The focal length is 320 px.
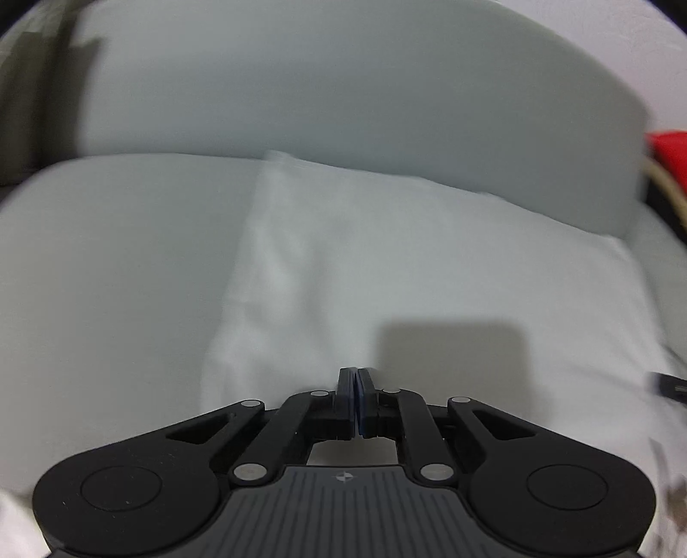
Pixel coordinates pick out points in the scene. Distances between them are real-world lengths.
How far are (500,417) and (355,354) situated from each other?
0.07 m

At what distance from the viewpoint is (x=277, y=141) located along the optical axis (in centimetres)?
29.7

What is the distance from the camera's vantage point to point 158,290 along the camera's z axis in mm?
148

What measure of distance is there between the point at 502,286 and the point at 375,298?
0.297 feet

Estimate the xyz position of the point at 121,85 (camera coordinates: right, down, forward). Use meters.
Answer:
(-0.287, -0.275, 0.255)

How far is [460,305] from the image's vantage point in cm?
17.2

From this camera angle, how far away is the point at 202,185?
0.22 metres

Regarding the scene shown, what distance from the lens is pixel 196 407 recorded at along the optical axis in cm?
11.1

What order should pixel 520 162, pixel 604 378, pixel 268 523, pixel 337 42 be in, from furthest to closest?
pixel 520 162
pixel 337 42
pixel 604 378
pixel 268 523

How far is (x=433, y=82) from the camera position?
26.4 centimetres

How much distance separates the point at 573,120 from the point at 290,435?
1.405 ft

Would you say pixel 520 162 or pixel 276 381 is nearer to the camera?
pixel 276 381

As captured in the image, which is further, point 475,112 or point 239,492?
point 475,112

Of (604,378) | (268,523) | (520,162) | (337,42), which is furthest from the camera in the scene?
(520,162)

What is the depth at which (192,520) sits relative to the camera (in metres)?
0.04

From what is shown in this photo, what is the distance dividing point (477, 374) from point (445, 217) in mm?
135

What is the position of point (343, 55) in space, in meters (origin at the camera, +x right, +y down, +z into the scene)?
(-0.004, -0.253, 0.255)

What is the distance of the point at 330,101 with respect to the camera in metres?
0.28

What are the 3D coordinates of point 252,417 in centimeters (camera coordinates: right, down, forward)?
(-2.7, 3.3, 8.4)

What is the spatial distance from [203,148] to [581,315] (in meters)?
0.39

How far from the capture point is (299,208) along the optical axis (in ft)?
0.68

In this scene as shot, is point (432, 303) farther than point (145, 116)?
No

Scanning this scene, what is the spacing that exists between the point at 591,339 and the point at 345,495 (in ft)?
0.69
